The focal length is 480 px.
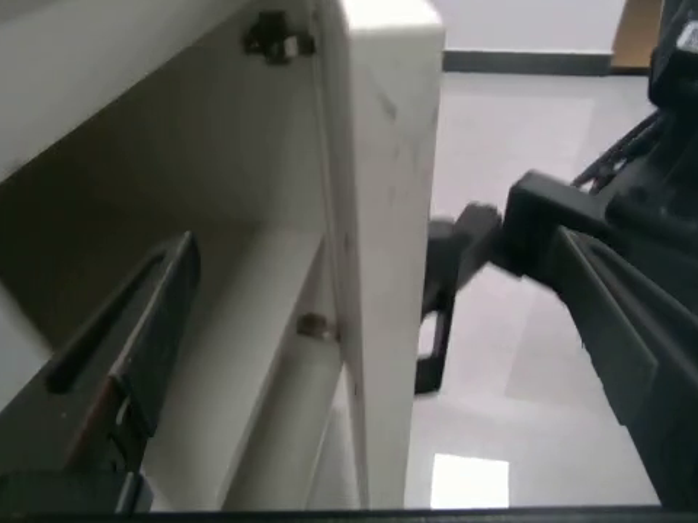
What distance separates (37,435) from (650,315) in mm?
106

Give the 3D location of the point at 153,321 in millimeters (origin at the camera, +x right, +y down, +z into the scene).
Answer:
(-38, 12, 92)

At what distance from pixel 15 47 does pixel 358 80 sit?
0.390ft

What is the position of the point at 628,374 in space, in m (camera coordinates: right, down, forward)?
(0.053, 0.021, 0.091)

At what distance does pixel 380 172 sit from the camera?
0.112 meters

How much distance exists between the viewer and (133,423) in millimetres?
85

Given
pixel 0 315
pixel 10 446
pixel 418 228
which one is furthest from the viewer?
pixel 0 315

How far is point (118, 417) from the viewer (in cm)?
7.9

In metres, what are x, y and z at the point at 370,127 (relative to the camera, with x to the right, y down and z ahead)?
(0.005, -0.029, 0.105)

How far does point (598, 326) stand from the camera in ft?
0.332

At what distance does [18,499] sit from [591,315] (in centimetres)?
10.7

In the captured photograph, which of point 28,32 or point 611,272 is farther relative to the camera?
point 28,32

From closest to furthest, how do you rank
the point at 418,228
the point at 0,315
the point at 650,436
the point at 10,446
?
the point at 10,446
the point at 650,436
the point at 418,228
the point at 0,315

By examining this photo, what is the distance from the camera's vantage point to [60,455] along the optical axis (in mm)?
65

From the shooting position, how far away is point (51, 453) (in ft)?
0.212

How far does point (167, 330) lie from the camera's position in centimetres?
10.1

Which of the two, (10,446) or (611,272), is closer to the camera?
(10,446)

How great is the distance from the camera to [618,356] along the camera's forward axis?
94 millimetres

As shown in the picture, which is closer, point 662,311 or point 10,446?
point 10,446

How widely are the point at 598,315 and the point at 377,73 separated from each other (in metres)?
0.068

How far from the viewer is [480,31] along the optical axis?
151.1 centimetres

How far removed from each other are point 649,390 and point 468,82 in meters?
1.621

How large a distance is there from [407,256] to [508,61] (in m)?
1.655
